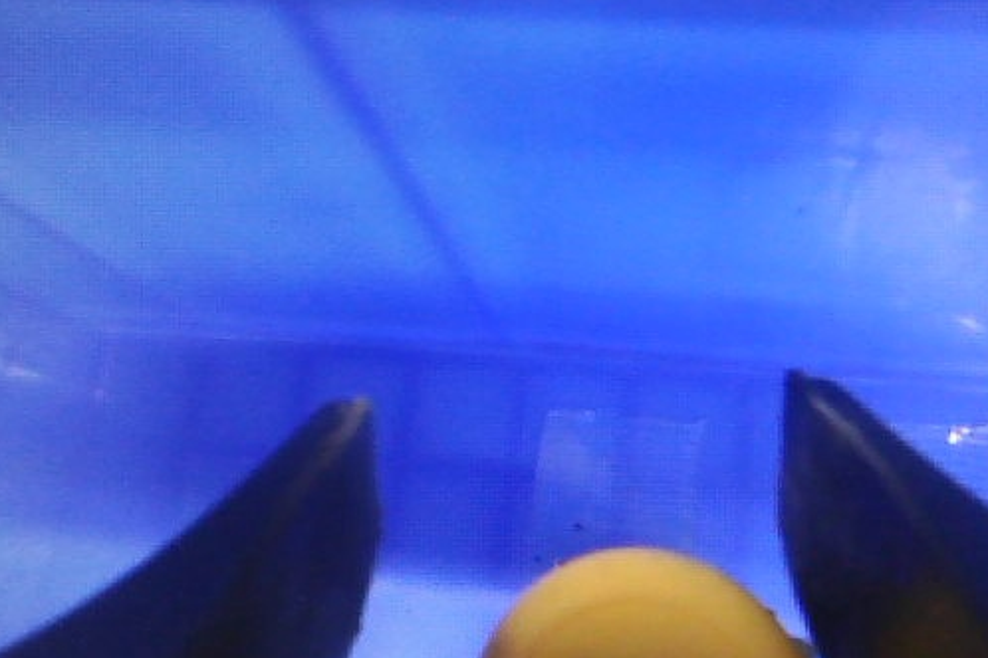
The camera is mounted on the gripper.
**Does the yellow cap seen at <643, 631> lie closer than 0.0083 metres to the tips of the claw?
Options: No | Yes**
No

